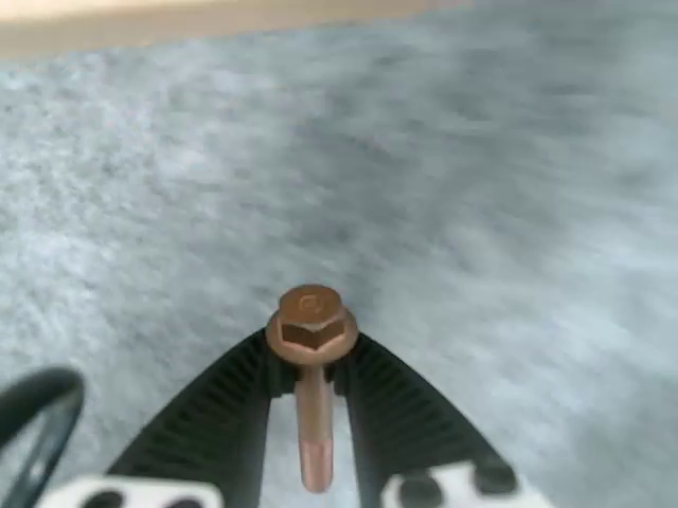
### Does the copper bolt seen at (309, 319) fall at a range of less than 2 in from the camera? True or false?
False

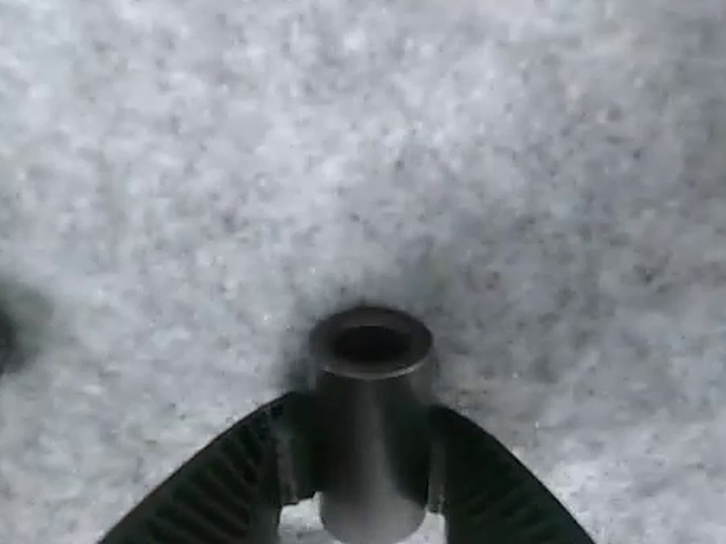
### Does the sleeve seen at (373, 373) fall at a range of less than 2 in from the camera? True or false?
False

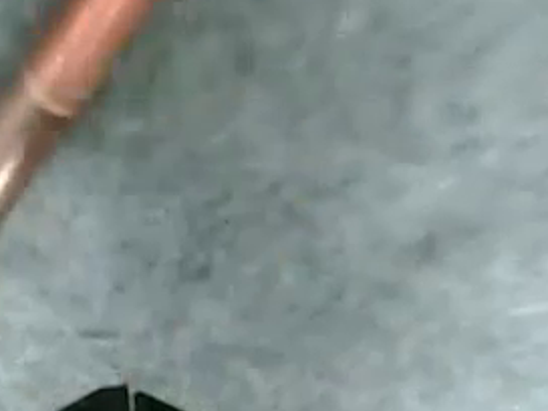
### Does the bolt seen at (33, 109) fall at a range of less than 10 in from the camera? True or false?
True

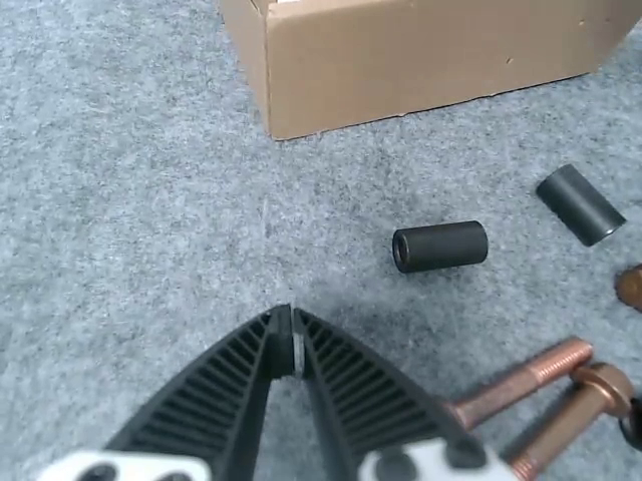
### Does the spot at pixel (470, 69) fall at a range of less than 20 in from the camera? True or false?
True

